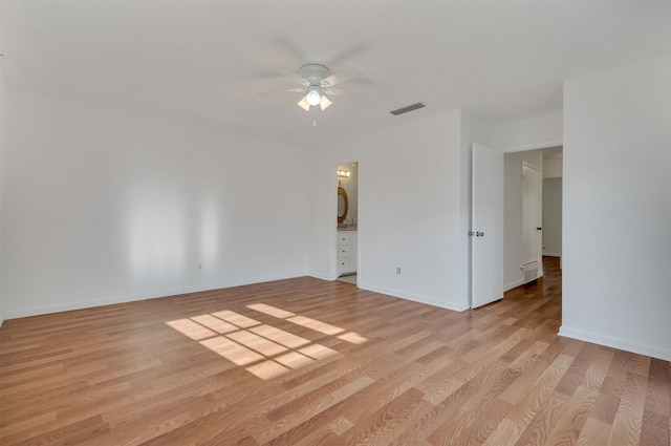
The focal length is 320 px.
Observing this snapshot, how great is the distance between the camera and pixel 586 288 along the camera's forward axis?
3.06m

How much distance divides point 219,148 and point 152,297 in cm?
243

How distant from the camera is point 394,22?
2.24 m

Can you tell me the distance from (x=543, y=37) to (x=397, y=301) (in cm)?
329

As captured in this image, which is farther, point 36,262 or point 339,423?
point 36,262

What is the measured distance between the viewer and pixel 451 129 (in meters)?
4.10

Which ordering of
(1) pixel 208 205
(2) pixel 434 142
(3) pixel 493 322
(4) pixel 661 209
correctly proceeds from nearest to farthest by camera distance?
(4) pixel 661 209 → (3) pixel 493 322 → (2) pixel 434 142 → (1) pixel 208 205

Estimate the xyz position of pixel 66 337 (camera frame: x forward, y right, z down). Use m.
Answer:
(3.05, -2.55, 1.08)

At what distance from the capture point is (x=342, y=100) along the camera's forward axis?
12.3 feet

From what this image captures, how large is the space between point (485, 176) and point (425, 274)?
5.03 feet

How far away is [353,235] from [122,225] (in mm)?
3945

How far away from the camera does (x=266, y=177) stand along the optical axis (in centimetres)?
577

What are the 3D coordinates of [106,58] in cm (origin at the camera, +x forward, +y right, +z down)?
(278, -198, -142)

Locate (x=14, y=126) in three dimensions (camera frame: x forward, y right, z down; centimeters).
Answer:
(356, -355, -107)

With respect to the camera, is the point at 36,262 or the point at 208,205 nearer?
the point at 36,262

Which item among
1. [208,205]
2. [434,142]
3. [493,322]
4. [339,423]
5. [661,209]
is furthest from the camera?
[208,205]

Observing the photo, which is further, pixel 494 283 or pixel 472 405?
pixel 494 283

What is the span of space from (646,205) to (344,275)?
462 centimetres

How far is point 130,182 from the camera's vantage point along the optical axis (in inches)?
170

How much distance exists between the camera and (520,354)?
2.75 metres

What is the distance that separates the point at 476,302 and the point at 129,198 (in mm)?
4766

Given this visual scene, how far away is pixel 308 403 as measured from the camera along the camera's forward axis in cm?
200

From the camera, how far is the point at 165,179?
15.2ft
